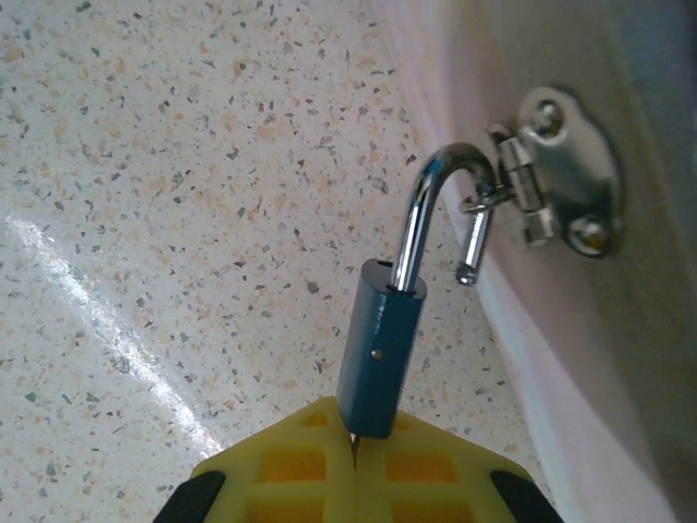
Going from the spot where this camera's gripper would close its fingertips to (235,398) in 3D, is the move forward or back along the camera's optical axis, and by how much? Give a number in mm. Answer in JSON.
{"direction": "forward", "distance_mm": 37}

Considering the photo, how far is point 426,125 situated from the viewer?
12.6 centimetres

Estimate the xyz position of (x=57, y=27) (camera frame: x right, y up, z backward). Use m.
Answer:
(-0.084, 0.069, -0.122)

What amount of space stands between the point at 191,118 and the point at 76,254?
5.3cm

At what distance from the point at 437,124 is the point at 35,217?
4.73 inches

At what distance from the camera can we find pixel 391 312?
6.7cm

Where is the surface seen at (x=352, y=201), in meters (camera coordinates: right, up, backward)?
(0.001, 0.019, -0.128)

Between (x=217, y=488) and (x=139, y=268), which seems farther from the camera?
(x=139, y=268)

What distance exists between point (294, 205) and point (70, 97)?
72 millimetres

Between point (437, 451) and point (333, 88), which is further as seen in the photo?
point (333, 88)

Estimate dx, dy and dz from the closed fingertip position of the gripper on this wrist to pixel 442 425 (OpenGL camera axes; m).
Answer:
(0.028, -0.016, -0.041)

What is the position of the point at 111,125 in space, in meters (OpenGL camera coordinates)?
(-0.070, 0.041, -0.124)

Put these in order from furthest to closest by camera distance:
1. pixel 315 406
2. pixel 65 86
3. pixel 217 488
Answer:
pixel 65 86, pixel 315 406, pixel 217 488

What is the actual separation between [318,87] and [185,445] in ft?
0.380

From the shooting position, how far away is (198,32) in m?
0.123

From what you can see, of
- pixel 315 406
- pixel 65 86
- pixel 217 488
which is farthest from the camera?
pixel 65 86

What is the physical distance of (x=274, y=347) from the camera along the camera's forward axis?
0.427ft

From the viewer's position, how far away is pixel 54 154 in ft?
0.406

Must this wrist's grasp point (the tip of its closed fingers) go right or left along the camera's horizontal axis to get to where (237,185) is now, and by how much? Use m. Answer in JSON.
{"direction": "left", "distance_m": 0.035}

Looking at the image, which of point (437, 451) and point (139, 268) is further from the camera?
point (139, 268)

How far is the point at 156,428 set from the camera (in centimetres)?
13.0

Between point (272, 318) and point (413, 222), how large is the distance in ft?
0.248

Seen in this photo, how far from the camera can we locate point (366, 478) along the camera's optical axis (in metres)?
0.062

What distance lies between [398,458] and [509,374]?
0.247 feet

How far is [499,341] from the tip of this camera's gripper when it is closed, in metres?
0.060

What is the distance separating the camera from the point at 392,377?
0.228ft

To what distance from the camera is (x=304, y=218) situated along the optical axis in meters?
0.128
